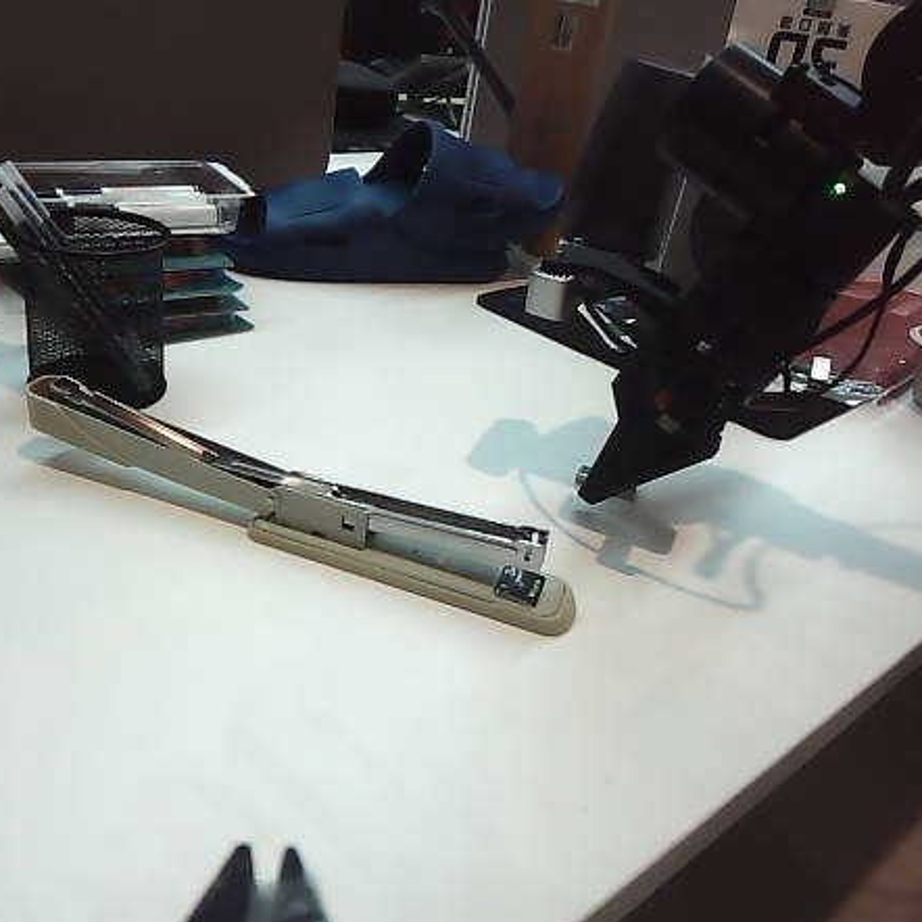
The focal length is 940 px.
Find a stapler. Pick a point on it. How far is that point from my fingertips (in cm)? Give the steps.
Where the fingertips would meet: at (263, 882), depth ~ 9.5 cm
Stapler: at (474, 564), depth ~ 44.5 cm
Ahead = object depth - fingertip depth = 44.5 - 9.5 = 35.0 cm
Right of the fingertips ~ 6.5 cm
Down from the fingertips ~ -0.9 cm
Straight-line distance = sqrt(ahead**2 + right**2 + down**2) = sqrt(35.0**2 + 6.5**2 + (-0.9)**2) = 35.6 cm
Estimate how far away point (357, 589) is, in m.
0.444
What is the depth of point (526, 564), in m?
0.439
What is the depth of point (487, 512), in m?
0.516
